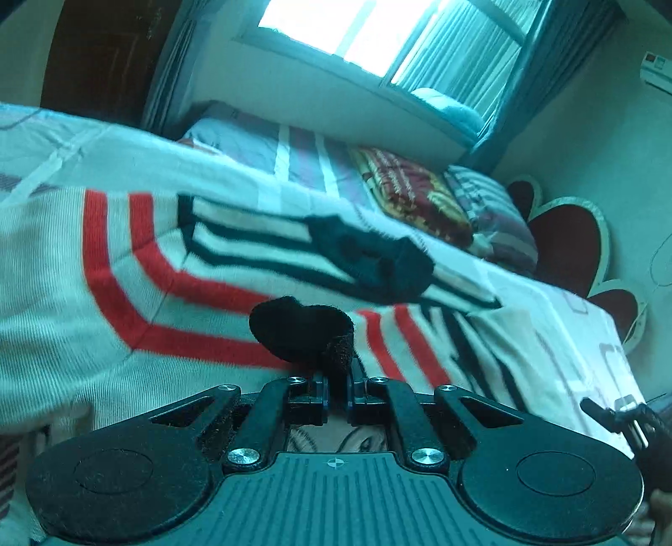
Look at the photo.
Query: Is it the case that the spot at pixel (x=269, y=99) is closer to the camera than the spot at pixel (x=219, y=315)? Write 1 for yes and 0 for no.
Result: 0
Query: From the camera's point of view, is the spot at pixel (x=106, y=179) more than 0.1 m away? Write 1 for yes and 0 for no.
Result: 1
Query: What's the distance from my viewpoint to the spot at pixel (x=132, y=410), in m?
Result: 0.114 m
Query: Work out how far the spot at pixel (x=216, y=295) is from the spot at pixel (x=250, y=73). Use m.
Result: 1.581 m
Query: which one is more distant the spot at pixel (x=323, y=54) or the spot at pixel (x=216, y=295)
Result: The spot at pixel (x=323, y=54)
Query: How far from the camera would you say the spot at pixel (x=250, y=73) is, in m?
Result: 1.249 m
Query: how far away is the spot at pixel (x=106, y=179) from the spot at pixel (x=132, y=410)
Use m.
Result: 0.182 m
